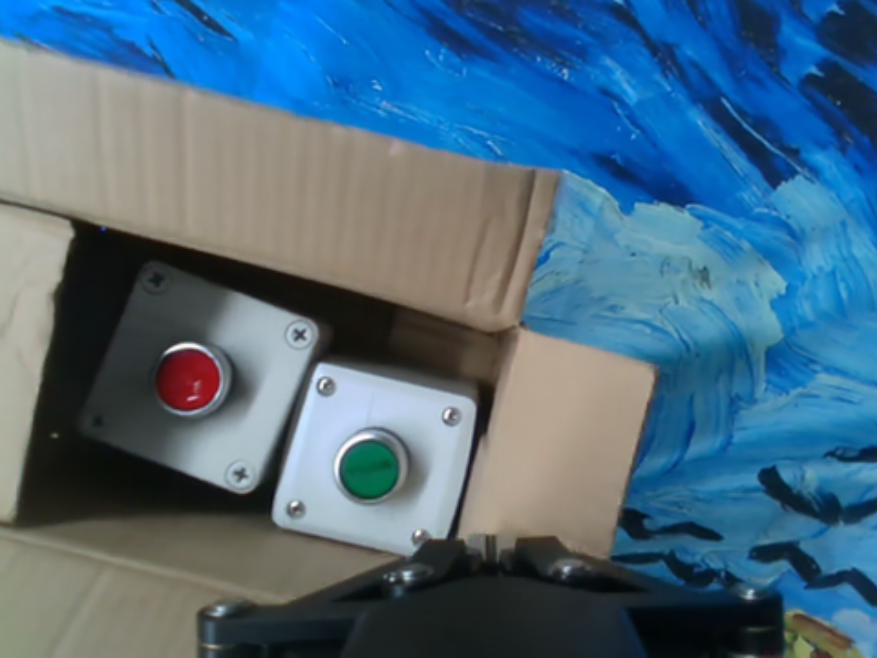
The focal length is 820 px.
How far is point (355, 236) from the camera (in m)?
0.266
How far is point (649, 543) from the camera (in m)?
0.415
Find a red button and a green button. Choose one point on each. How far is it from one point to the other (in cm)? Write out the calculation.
Red button: pixel (190, 381), depth ≈ 31.5 cm
Green button: pixel (366, 465), depth ≈ 32.8 cm
Difference across the image ≈ 7.3 cm
Depth difference = 32.8 - 31.5 = 1.3 cm
Distance = √(difference across the image² + depth difference²) = √(7.3² + 1.3²) = 7.4 cm
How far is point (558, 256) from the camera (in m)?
0.420
